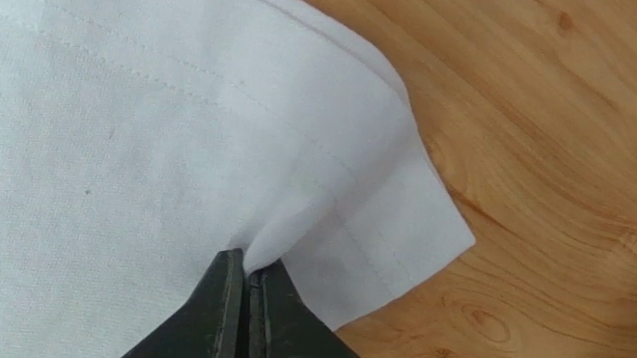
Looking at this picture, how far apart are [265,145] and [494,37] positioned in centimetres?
6.1

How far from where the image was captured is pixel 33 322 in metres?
0.144

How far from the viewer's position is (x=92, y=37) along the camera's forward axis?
0.135 metres

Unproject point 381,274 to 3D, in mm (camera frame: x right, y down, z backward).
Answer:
(16, 25, -162)

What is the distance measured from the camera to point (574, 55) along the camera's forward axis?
0.162 meters

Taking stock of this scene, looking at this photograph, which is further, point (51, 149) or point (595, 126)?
point (595, 126)

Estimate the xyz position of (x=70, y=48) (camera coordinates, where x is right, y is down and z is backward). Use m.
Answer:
(-0.055, -0.029, -0.134)

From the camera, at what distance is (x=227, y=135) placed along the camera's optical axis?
145 millimetres

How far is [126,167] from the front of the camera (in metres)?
0.141

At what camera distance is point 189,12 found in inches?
5.45

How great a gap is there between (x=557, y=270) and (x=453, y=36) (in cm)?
6.9

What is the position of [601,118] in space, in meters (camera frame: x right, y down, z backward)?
(0.071, -0.015, -0.167)

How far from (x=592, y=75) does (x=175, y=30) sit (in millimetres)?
103

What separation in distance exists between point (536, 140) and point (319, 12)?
6.4cm

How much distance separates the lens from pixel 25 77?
0.437 feet

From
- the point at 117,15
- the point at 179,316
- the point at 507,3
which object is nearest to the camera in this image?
the point at 179,316

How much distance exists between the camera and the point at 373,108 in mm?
150

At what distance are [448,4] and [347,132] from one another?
3.8 centimetres

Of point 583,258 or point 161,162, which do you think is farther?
point 583,258

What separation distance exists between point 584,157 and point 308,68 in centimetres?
7.6

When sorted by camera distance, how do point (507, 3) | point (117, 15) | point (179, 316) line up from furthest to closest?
point (507, 3)
point (117, 15)
point (179, 316)

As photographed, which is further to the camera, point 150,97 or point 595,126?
point 595,126

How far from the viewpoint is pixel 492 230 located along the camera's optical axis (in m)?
0.166
